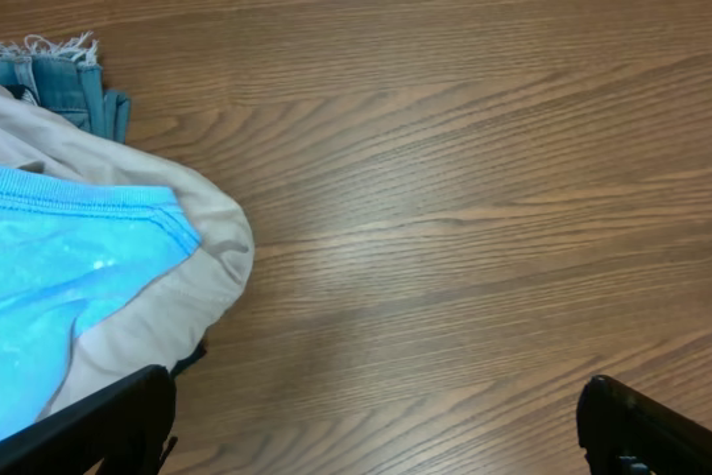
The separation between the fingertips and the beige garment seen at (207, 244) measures 233 mm.
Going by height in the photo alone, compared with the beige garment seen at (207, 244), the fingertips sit lower.
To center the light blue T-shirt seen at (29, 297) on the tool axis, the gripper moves 195 mm to the left and 61 mm down.
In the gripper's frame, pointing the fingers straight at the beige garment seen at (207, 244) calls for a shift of 118 mm to the left and 61 mm down.
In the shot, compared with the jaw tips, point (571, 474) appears lower.
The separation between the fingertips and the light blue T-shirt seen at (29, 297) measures 241 mm.
